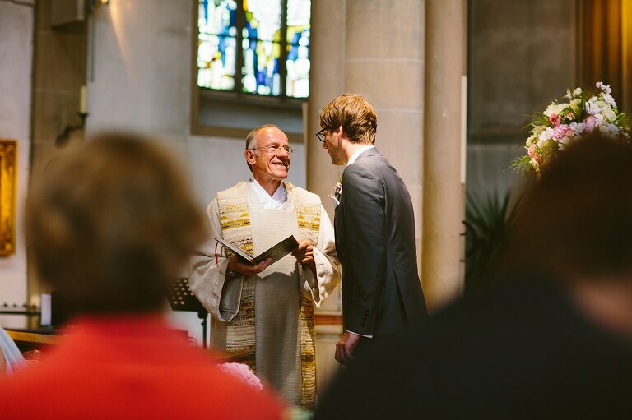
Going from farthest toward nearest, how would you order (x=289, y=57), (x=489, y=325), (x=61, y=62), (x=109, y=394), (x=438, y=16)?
(x=289, y=57)
(x=61, y=62)
(x=438, y=16)
(x=109, y=394)
(x=489, y=325)

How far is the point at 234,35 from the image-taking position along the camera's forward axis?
14.0 metres

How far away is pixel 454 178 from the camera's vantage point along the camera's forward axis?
7.71 m

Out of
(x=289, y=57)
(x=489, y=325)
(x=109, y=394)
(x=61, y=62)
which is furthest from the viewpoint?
(x=289, y=57)

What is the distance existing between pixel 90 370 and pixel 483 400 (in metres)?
0.59

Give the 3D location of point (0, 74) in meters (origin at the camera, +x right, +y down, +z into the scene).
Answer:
(-3.69, -1.59, 11.23)

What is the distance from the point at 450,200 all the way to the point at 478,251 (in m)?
2.73

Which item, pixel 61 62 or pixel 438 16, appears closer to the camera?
pixel 438 16

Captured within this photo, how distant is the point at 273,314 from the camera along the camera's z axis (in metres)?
5.28

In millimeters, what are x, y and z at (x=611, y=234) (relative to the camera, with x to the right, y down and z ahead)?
(341, 29, 1111)

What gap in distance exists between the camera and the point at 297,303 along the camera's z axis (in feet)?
17.4

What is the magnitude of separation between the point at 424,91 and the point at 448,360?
6.46m

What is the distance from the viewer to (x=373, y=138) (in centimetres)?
459

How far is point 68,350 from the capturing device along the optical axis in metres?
1.40

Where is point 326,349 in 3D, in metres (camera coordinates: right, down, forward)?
(0.07, 0.95, 6.55)

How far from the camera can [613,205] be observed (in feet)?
3.69

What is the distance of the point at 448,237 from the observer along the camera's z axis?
7.79 meters

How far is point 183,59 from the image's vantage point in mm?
12250

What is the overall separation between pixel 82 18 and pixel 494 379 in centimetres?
1083

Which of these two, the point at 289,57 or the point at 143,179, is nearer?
the point at 143,179

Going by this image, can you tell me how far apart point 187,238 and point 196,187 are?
10 cm

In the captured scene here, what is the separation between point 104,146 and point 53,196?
11 centimetres

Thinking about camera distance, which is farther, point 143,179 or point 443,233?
point 443,233
